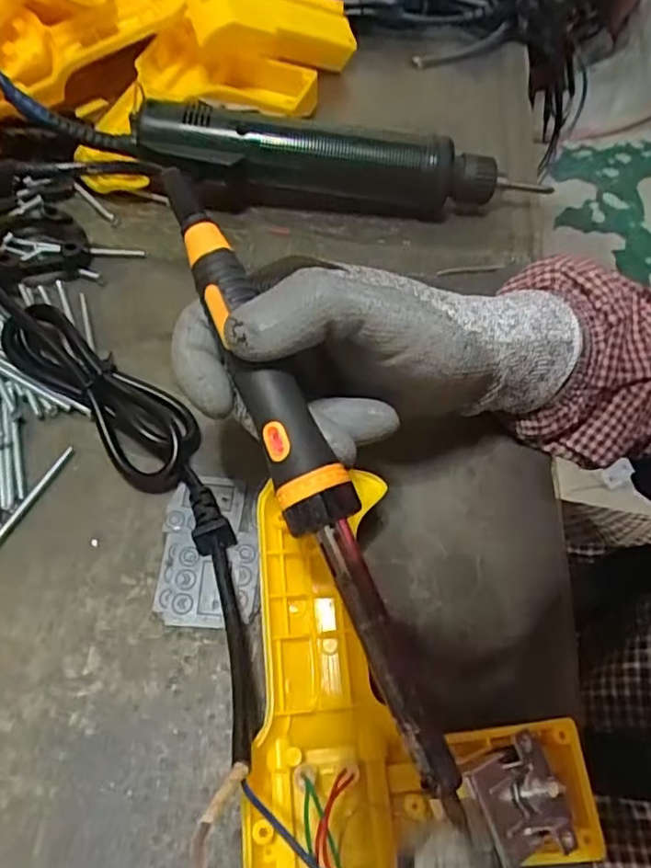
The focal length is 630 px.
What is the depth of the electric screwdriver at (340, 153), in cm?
38.6
